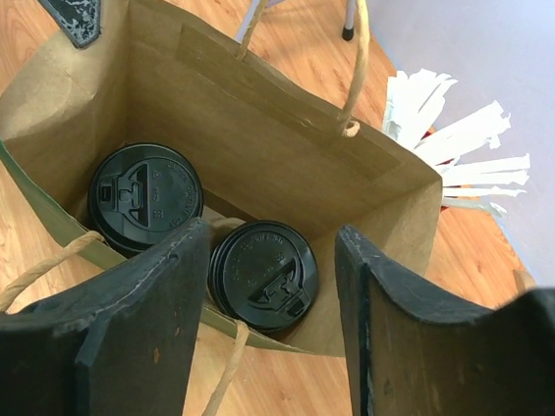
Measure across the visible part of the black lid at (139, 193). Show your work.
Real size ≈ 7.9 cm
Edges: (94, 223), (188, 163)
Apparent size = √((188 - 94)² + (223 - 163)²) = 112 px
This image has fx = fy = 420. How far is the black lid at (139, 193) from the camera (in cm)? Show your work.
Depth = focal length × real size / apparent size = 420 × 7.9 / 112 = 29.6 cm
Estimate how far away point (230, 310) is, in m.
0.30
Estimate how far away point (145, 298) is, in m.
0.09
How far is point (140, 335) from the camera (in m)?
0.08
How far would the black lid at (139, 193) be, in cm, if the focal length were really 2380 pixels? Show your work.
Depth = focal length × real size / apparent size = 2380 × 7.9 / 112 = 167.9 cm
